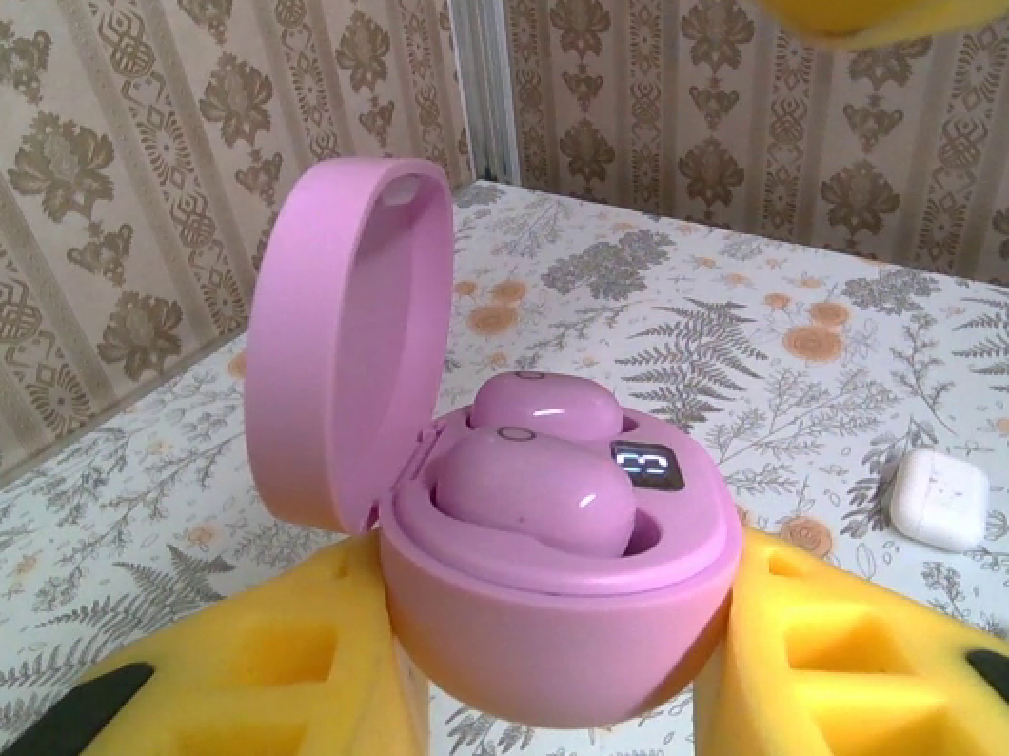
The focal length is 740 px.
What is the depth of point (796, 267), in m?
0.611
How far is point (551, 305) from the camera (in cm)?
59.3
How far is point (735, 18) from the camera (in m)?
0.639
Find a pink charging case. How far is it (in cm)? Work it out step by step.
Location: (543, 635)
Endpoints: (268, 247), (683, 689)
Apparent span = sqrt((683 - 268)^2 + (689 - 247)^2) = 606 px
True span ≈ 5.6 cm
Distance = focal length * true span / apparent span = 740 * 5.6 / 606 = 6.8 cm
